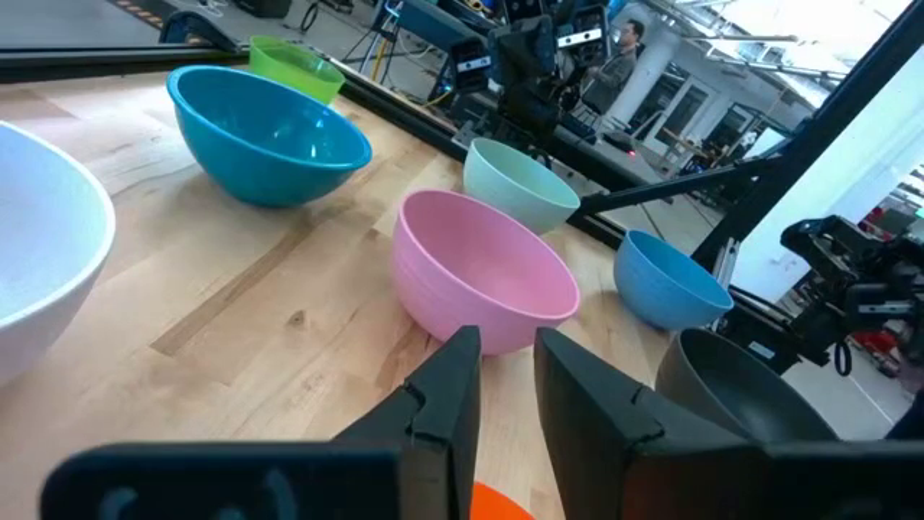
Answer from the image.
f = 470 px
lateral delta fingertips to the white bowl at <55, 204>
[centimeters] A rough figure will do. 18 left
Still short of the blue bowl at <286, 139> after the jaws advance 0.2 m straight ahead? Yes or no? yes
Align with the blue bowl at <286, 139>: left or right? left
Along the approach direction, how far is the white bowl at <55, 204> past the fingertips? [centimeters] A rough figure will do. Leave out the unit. 9
